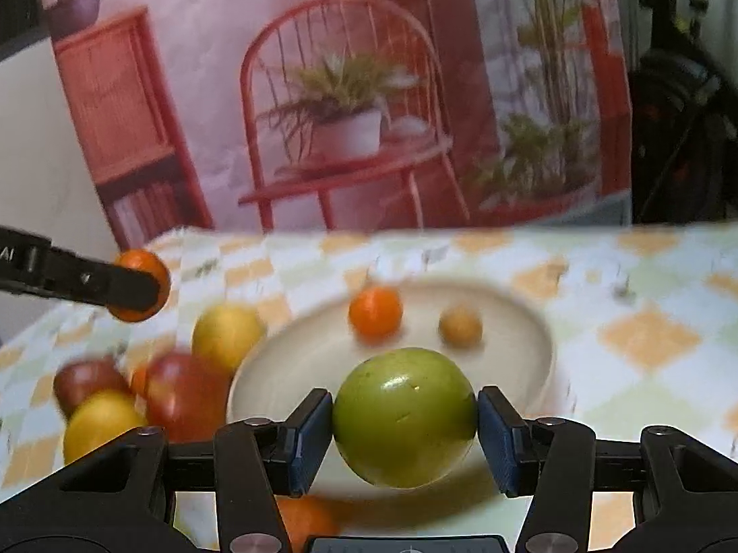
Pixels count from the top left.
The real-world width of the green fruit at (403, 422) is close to 0.04 m.
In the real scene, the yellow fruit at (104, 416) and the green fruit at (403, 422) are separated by 0.22 m, point to point.
